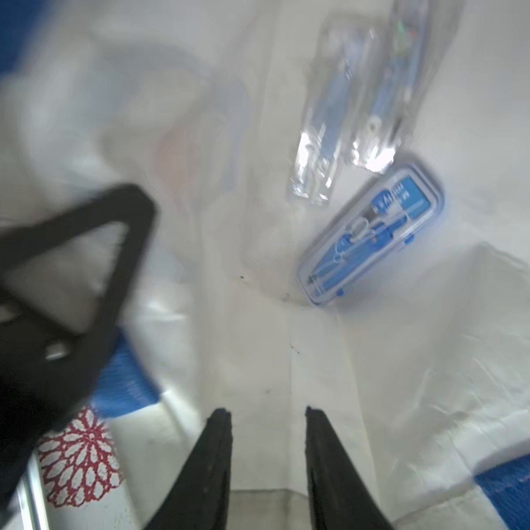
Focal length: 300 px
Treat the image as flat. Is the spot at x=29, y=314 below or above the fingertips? In the image, the spot at x=29, y=314 is above the fingertips.
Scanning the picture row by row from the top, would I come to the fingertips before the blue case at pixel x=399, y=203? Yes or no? No.
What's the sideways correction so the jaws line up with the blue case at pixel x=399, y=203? 10.2 cm to the right, roughly.
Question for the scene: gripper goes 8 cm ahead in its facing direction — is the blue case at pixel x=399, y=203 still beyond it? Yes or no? Yes.
